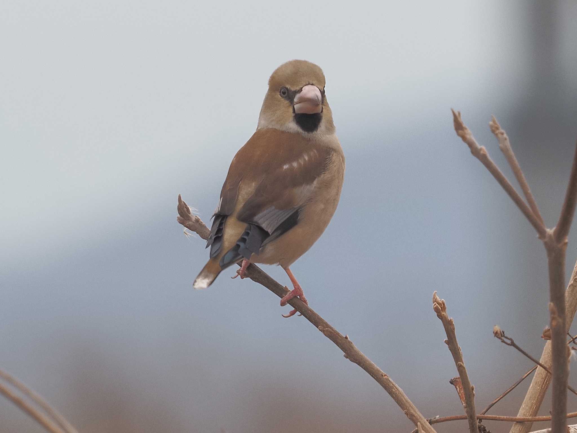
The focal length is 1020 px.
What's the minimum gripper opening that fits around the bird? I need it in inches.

2.1 inches

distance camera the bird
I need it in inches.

18.4 inches

